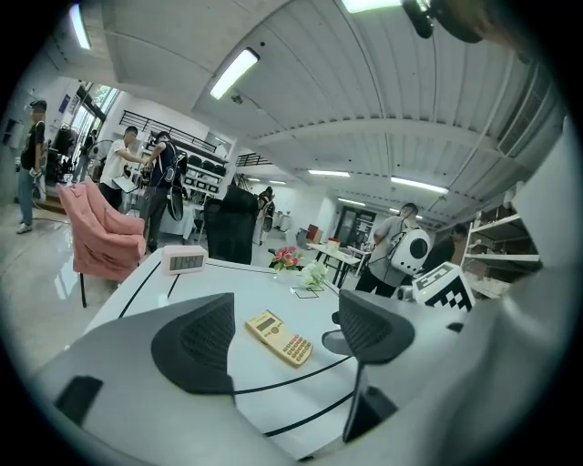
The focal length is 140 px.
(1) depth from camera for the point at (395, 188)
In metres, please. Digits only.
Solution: 3.52
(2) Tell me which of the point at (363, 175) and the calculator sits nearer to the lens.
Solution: calculator
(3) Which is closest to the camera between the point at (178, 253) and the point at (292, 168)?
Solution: point at (178, 253)
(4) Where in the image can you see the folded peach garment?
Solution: not visible
